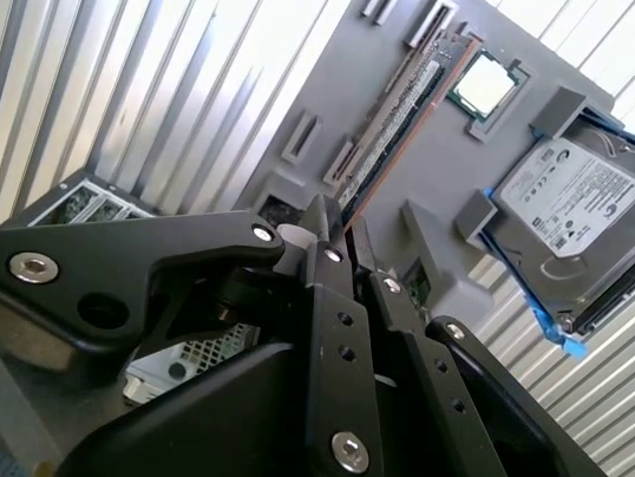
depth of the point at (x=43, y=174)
about 37.2 cm
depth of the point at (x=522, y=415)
about 9.6 cm
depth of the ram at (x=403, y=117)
about 13.8 cm
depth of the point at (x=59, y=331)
about 6.0 cm
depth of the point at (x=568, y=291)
about 26.6 cm
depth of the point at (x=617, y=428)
about 51.5 cm
